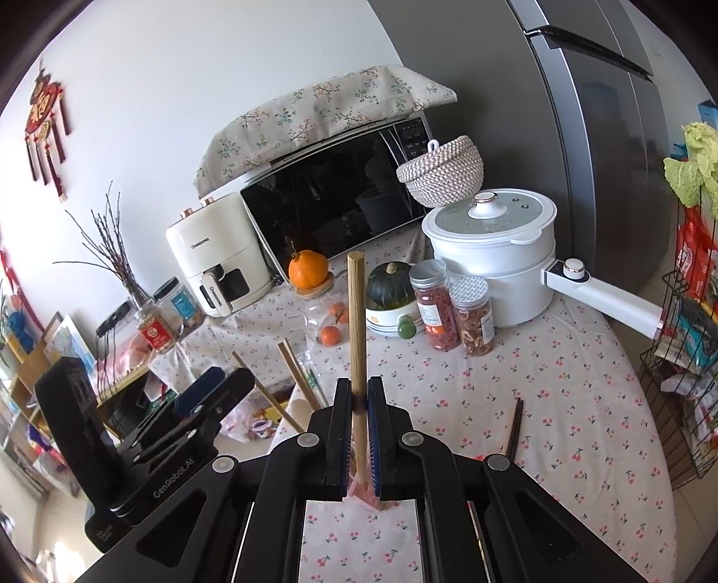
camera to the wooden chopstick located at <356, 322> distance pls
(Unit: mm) About 113 mm
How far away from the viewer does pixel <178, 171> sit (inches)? About 26.1 in
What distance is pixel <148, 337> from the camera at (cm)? About 62.9 cm
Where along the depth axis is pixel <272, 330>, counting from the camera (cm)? About 71.4 cm
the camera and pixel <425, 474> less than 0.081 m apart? Yes
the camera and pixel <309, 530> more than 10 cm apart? Yes
